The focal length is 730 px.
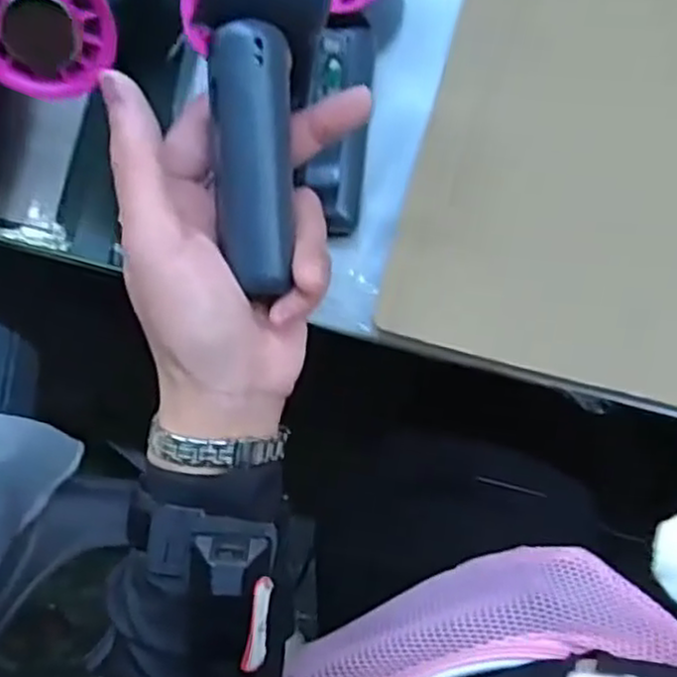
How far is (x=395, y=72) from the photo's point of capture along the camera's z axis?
1.461 ft

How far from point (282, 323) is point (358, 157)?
0.127 m

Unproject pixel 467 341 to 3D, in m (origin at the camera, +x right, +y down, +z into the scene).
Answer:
(0.071, 0.005, 0.394)

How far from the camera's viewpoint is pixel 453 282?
39.9 centimetres

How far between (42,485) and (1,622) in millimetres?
176

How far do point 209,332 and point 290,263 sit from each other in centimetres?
4.8

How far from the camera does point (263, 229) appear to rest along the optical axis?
32.4cm

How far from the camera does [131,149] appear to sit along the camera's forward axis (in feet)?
1.003

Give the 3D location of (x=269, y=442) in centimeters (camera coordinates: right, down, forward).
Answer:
(-3.1, 5.1, 33.8)

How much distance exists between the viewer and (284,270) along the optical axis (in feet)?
1.076

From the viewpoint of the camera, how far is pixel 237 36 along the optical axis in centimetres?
31.2

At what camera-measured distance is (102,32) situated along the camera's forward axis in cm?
34.5

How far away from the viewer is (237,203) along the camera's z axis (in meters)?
0.321

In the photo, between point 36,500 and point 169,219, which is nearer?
point 169,219

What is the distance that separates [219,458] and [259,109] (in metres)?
0.144

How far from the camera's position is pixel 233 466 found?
0.323 meters

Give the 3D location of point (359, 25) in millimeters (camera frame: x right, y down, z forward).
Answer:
(14, -157, 417)

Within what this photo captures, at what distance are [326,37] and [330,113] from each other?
0.092m

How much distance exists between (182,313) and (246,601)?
11.9 cm
